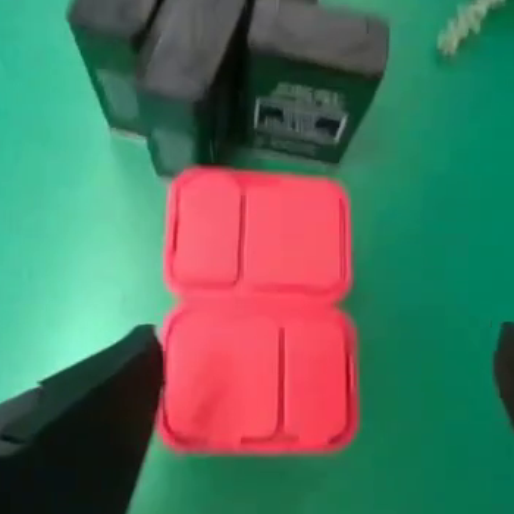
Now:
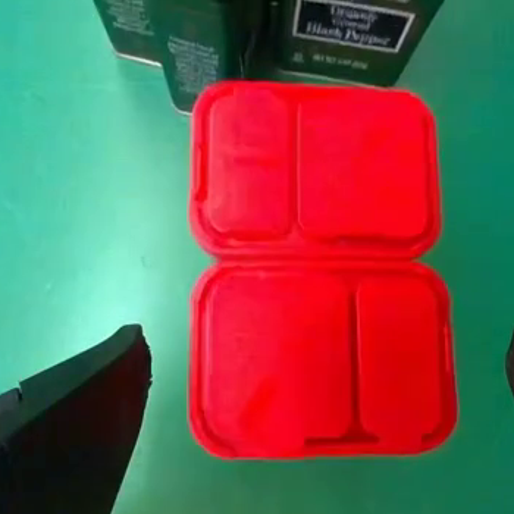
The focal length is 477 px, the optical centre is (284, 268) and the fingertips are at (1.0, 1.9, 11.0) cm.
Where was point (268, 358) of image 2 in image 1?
[216, 376]
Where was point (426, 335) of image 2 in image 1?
[336, 361]
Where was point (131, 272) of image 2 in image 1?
[113, 304]
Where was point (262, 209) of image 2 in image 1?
[217, 265]
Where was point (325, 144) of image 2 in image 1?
[267, 218]
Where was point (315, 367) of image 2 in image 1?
[251, 384]
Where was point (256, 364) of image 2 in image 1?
[207, 380]
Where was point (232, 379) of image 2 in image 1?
[188, 391]
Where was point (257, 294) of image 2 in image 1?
[211, 327]
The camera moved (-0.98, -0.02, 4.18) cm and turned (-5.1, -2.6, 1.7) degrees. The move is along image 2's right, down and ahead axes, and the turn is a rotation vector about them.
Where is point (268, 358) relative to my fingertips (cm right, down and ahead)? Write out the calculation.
Match in image 1: (216, 376)
Lens distortion: small
With the camera's turn undone = (216, 376) rotated by (5.1, 2.6, -1.7) degrees = (241, 333)
Parallax in x = 241 - 268 = -27 px
Pixels from centre = 241 - 284 = -43 px
Depth = (focal length * move right - pixels from centre * move ahead) / parallax = (477 * (-0.98) - (-43) * 4.18) / (-27) = (-467.46 - (-179.74)) / (-27) = -287.72 / (-27) = 10.7 cm
Right of the camera = (x - centre x) * depth / focal length = (268 - 284) * 10.7 / 477 = -0.4 cm
Down from the camera = (y - centre y) * depth / focal length = (358 - 268) * 10.7 / 477 = 2.0 cm
From the fingertips = (right, down, depth) - fingertips = (-0.4, 2.0, 10.7) - (1.0, 1.9, 11.0) = (-1.4, 0.1, -0.3) cm
Between the fingers? yes
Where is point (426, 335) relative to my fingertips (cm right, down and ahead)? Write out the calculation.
Match in image 1: (336, 361)
Lens distortion: small
With the camera's turn undone = (336, 361) rotated by (5.1, 2.6, -1.7) degrees = (359, 316)
Parallax in x = 359 - 426 = -67 px
Pixels from centre = 359 - 284 = 75 px
Depth = (focal length * move right - pixels from centre * move ahead) / parallax = (477 * (-0.98) - 75 * 4.18) / (-67) = (-467.46 - 313.5) / (-67) = -780.96 / (-67) = 11.7 cm
Right of the camera = (x - centre x) * depth / focal length = (426 - 284) * 11.7 / 477 = 3.5 cm
Down from the camera = (y - centre y) * depth / focal length = (335 - 268) * 11.7 / 477 = 1.6 cm
From the fingertips = (right, down, depth) - fingertips = (3.5, 1.6, 11.7) - (1.0, 1.9, 11.0) = (2.5, -0.3, 0.7) cm
Between the fingers? maybe
